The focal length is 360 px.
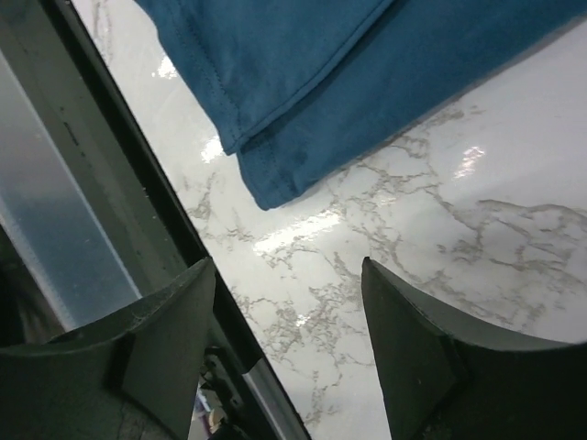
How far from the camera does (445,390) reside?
7.1 centimetres

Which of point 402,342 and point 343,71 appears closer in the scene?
point 402,342

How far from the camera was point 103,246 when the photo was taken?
0.39 metres

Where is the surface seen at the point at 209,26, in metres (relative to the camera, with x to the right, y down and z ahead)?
(-0.039, -0.092, 0.168)

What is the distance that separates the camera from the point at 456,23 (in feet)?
0.35

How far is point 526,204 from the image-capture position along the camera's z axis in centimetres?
12.4

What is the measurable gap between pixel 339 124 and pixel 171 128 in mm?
134

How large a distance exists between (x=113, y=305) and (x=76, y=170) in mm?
190

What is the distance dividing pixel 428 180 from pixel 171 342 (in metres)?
0.11

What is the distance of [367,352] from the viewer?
0.666 ft

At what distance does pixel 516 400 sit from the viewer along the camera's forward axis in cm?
5.3

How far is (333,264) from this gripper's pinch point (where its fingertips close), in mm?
50

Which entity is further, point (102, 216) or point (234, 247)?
point (102, 216)

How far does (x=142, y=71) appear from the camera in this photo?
0.760ft

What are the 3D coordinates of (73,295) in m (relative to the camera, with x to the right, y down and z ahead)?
(-0.340, 0.117, 0.555)

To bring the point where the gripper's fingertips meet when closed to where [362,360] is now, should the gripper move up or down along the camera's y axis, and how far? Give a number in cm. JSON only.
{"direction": "down", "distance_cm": 6.1}

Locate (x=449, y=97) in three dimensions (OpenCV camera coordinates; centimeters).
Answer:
(5.6, -4.4, 12.6)

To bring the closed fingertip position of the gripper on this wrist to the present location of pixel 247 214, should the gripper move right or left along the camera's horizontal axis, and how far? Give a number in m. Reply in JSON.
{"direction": "left", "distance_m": 0.026}

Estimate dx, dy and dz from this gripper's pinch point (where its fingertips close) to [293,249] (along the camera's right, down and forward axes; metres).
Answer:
(0.003, -0.004, 0.059)

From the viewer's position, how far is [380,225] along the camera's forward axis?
0.17 m

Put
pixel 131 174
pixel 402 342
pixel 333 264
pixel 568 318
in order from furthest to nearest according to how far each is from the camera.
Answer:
pixel 131 174
pixel 333 264
pixel 568 318
pixel 402 342

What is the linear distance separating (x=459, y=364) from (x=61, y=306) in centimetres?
73.2

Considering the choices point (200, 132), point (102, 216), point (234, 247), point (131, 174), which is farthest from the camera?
point (102, 216)

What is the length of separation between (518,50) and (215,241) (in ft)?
0.67

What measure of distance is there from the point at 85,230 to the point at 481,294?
407 millimetres

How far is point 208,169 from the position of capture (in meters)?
0.23

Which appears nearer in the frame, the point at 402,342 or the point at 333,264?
the point at 402,342
